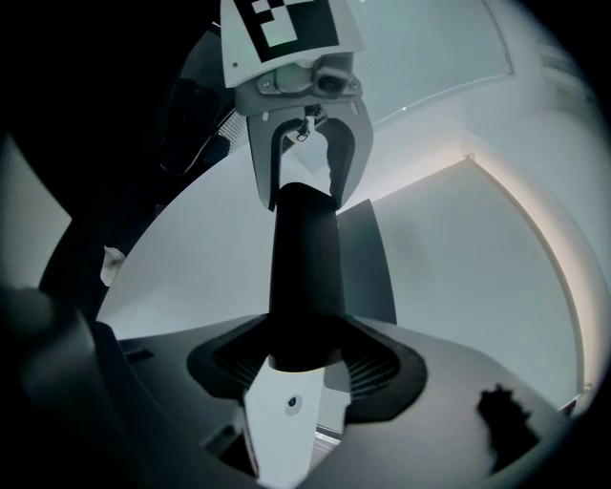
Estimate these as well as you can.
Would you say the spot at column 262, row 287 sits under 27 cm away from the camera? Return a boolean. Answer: False
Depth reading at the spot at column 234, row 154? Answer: Somewhere near 45.8 cm.
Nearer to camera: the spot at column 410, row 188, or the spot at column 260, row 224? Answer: That would be the spot at column 260, row 224.
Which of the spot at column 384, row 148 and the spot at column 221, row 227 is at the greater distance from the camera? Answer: Probably the spot at column 384, row 148.
